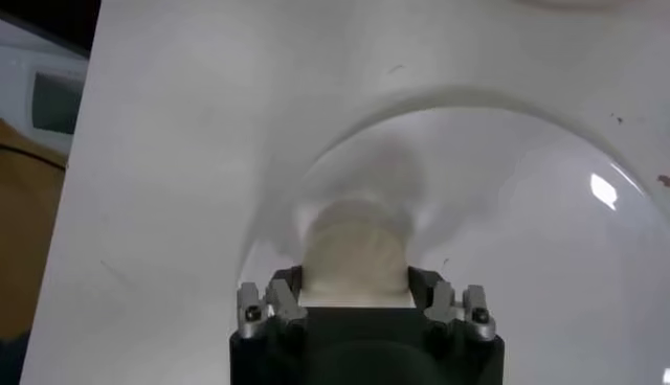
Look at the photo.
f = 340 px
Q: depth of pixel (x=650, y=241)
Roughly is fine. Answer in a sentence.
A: Pixel (x=650, y=241) is at a depth of 24 centimeters.
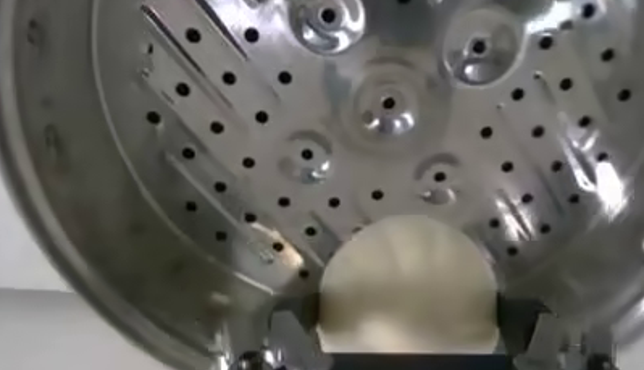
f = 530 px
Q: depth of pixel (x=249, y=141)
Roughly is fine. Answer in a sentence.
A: Pixel (x=249, y=141) is at a depth of 28 centimeters.
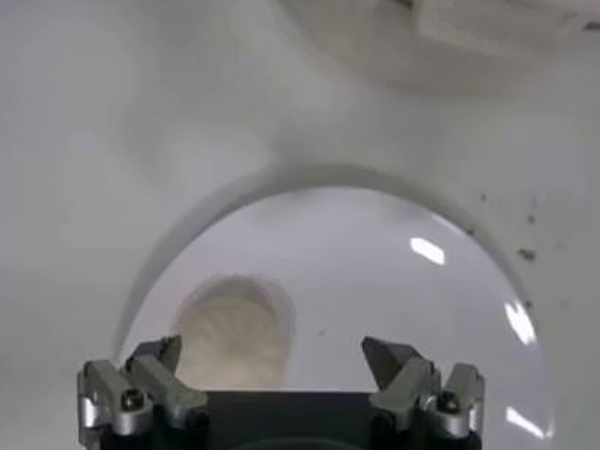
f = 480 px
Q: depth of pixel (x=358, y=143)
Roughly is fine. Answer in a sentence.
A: Pixel (x=358, y=143) is at a depth of 38 centimeters.
